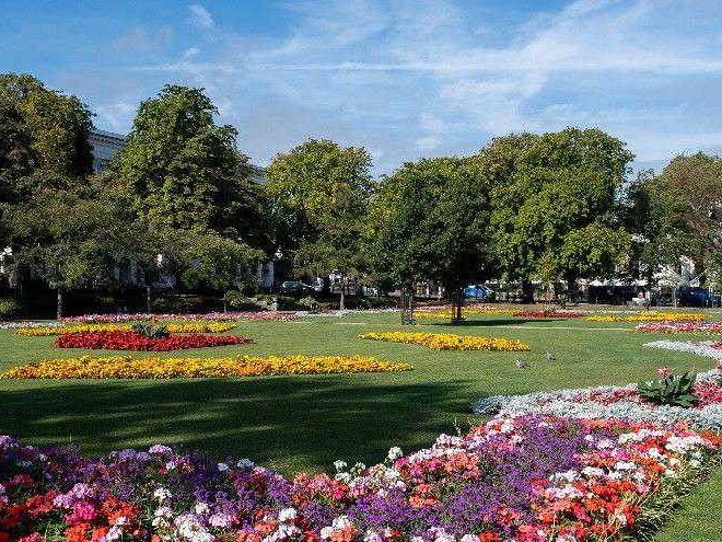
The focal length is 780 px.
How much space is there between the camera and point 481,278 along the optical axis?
2993 centimetres

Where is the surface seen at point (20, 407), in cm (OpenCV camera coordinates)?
(-435, 175, 1013)

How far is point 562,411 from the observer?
9.79m

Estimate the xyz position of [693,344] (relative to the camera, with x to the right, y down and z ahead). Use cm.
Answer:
(871, 192, 2013)

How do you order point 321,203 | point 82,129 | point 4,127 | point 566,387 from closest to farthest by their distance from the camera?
point 566,387 < point 4,127 < point 82,129 < point 321,203

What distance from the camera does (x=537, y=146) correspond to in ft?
177

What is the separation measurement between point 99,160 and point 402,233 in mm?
49124

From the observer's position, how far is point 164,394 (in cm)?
1150

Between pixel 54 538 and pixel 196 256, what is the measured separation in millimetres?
34848

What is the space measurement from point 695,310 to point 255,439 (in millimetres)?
44889

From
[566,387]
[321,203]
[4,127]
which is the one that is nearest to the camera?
[566,387]

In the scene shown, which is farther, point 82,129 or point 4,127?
point 82,129

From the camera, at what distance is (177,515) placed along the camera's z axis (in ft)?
16.3

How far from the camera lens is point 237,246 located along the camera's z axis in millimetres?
40511

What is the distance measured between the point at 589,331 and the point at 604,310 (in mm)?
20004

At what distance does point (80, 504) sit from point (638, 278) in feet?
179

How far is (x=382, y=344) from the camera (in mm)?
20727

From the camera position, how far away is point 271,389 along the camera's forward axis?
1207cm

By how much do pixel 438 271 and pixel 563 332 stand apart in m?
5.12

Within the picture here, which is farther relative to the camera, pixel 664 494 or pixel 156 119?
pixel 156 119

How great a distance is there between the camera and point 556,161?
175 feet

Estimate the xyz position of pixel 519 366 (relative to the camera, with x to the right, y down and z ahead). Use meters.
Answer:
(3.05, 1.83, 14.91)

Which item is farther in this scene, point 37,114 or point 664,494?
point 37,114
